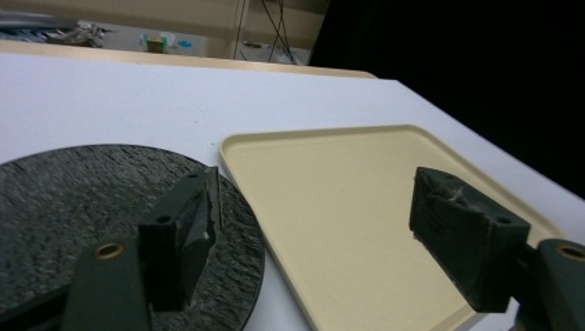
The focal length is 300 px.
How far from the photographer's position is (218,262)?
0.676ft

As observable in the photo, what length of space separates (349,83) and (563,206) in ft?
1.342

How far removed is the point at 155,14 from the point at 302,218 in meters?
1.209

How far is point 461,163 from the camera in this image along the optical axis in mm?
455

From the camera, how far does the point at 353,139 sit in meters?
0.428

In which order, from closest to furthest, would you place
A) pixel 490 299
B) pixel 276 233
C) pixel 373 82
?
pixel 490 299, pixel 276 233, pixel 373 82

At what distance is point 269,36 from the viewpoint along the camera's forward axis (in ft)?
4.609

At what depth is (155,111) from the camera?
355 mm

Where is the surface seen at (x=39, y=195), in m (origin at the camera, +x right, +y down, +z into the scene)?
(-0.177, 0.021, 0.208)

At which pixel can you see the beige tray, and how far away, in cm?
[331,200], 31.0 cm

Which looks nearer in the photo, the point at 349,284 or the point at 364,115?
the point at 349,284

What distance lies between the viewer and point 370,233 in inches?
11.29

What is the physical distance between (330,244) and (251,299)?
96 millimetres

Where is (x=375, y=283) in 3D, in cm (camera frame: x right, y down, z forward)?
(6.9, 9.7, 24.2)

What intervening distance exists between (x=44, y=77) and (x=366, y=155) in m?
0.405

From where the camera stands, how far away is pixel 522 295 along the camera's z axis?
64 mm

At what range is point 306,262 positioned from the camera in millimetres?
240

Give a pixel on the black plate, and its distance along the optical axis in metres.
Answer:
(83, 200), 0.217 metres

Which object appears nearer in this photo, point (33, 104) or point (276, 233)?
point (276, 233)
